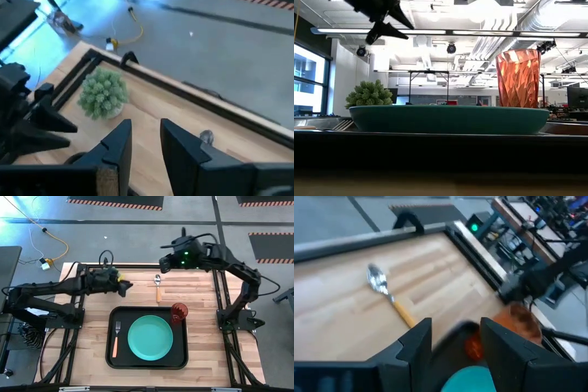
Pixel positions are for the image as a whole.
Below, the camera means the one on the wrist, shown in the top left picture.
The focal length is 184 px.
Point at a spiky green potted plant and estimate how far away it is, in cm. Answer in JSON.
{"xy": [104, 94], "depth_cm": 49.1}
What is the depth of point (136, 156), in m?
0.504
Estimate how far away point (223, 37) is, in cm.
166.6
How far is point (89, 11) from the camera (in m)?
2.533
